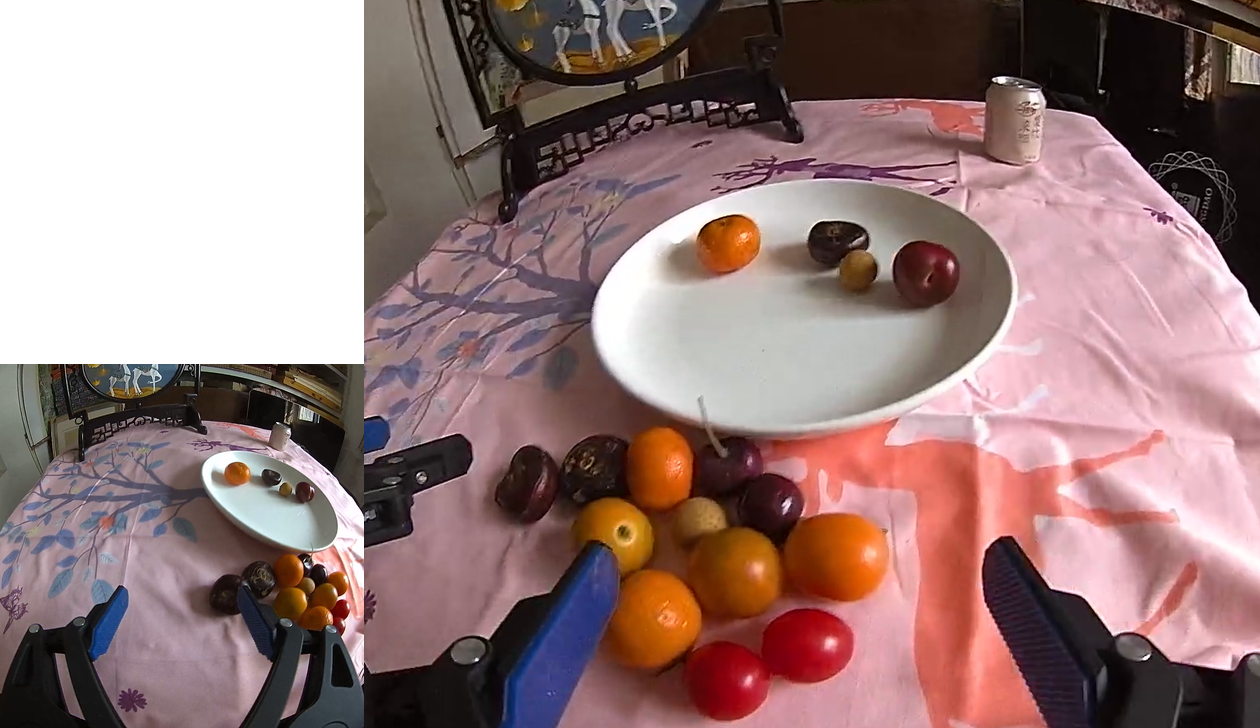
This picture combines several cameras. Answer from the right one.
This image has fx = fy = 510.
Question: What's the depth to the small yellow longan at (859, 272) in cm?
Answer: 31.3 cm

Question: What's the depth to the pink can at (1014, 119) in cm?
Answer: 45.2 cm

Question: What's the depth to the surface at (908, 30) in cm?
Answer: 101.2 cm

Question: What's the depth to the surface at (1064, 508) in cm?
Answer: 20.2 cm

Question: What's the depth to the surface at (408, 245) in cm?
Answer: 108.3 cm

